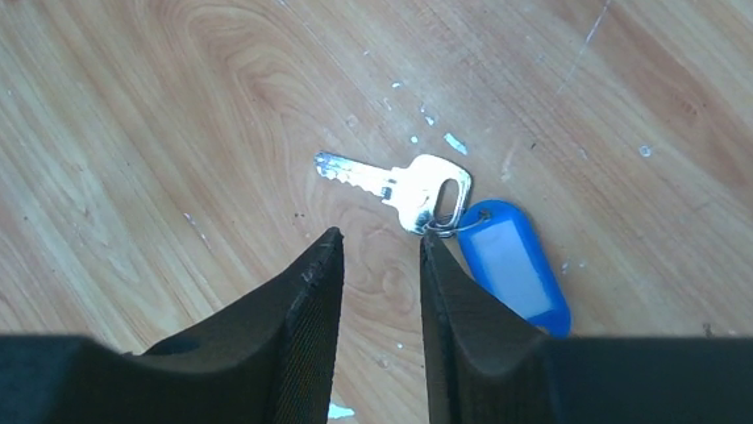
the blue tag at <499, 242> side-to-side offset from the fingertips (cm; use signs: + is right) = 3.4
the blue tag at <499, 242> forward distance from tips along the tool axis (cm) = 0.9
